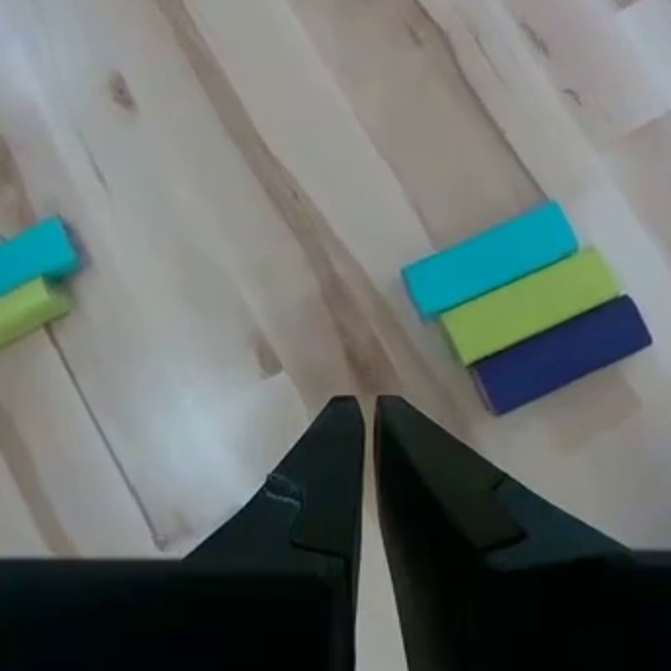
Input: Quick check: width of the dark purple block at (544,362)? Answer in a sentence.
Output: The real width of the dark purple block at (544,362) is roughly 2.3cm.
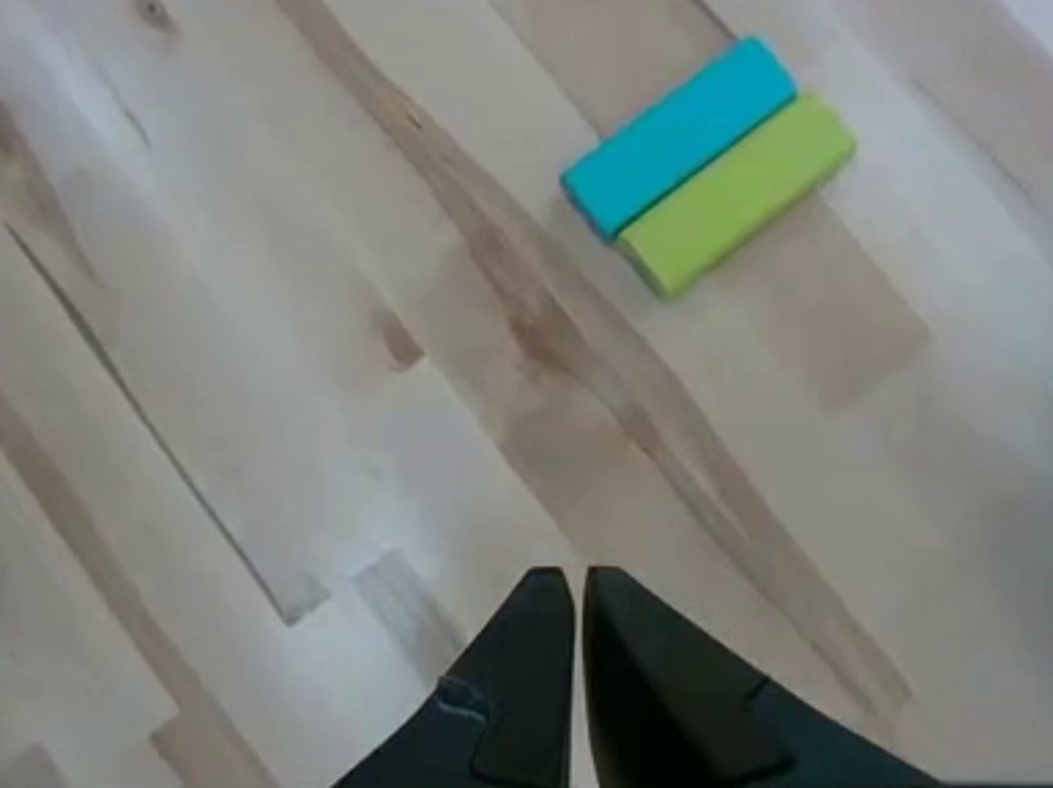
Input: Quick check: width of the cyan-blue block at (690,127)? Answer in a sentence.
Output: The real width of the cyan-blue block at (690,127) is roughly 2.4cm.
